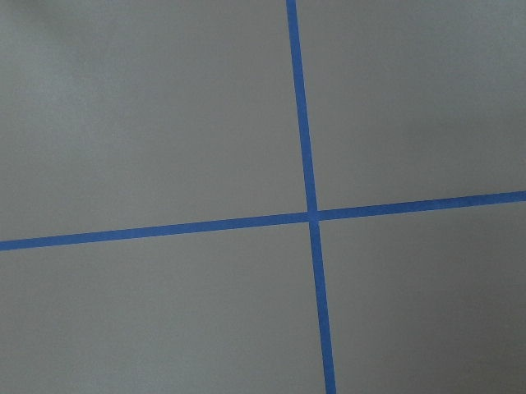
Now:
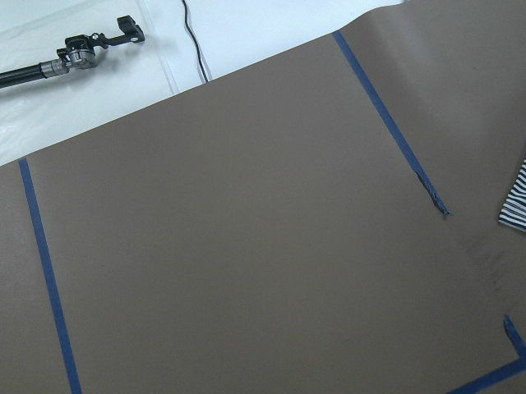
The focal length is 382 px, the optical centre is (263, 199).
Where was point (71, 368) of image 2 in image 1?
[293, 66]
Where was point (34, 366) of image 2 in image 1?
[258, 55]
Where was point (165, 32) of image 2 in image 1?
out of view
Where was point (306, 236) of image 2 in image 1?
out of view
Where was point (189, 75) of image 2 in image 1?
out of view
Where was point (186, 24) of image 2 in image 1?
out of view
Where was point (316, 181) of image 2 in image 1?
out of view
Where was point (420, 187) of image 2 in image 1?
out of view
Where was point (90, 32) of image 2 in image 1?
out of view
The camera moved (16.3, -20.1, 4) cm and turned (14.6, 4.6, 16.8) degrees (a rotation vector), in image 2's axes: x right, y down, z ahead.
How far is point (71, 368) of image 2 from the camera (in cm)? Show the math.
Match in image 1: (293, 66)
Lens distortion: small
Without the rotation = (293, 66) rotated by (-14.6, -4.6, -16.8) degrees = (238, 169)
Shift in y = 169 − 368 = -199 px
Pixels from centre = 169 − 199 = -30 px
Depth = (focal length × move down − pixels from centre × move ahead) ÷ shift = (382 × (-20.1) − (-30) × 4) ÷ (-199) = (-7678.2 − (-120)) ÷ (-199) = -7558.2 ÷ (-199) = 38.0 cm
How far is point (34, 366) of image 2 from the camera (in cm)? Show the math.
Match in image 1: (258, 55)
Lens distortion: small
Without the rotation = (258, 55) rotated by (-14.6, -4.6, -16.8) degrees = (203, 168)
Shift in y = 168 − 366 = -198 px
Pixels from centre = 168 − 199 = -31 px
Depth = (focal length × move down − pixels from centre × move ahead) ÷ shift = (382 × (-20.1) − (-31) × 4) ÷ (-198) = (-7678.2 − (-124)) ÷ (-198) = -7554.2 ÷ (-198) = 38.2 cm
